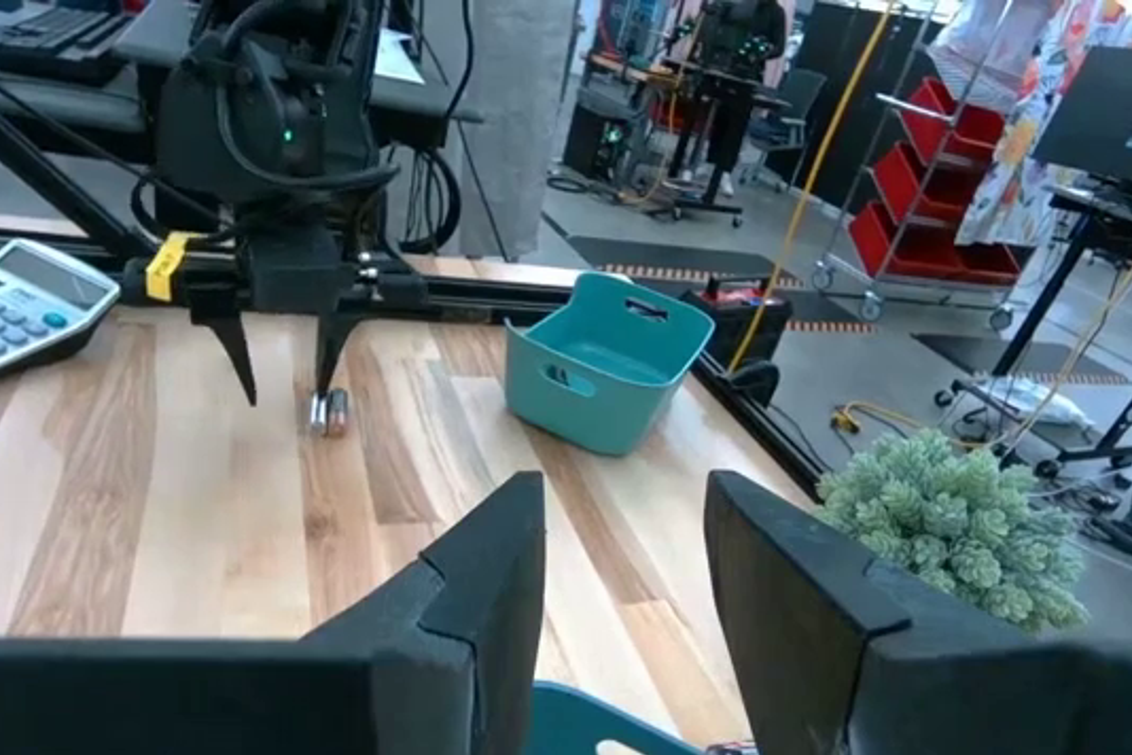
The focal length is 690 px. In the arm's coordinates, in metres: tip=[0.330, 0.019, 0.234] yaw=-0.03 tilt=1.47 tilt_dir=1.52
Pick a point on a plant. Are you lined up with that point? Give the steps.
Plant: pixel (925, 501)
Going straight down, the gripper lands: below the picture
Error right in the picture ≈ 0.223 m
Error up in the picture ≈ 0.223 m
Picture right, in the arm's axes = (cos(yaw), sin(yaw)) = (cos(-0.03), sin(-0.03)) = (1.000, -0.030)
Picture up, in the arm's axes = (-sin(yaw), cos(yaw)) = (0.030, 1.000)
Move = error right × picture right + error up × picture up = 0.223 × (1.000, -0.030) + 0.223 × (0.030, 1.000) = (0.230, 0.216) m
Goal = tip + move = (0.330, 0.019) + (0.230, 0.216) = (0.560, 0.235) m
Length of the move = √(0.230² + 0.216²) = 0.316 m
Lined up (within 0.02 m)? 0.316 ≥ 0.02, so no
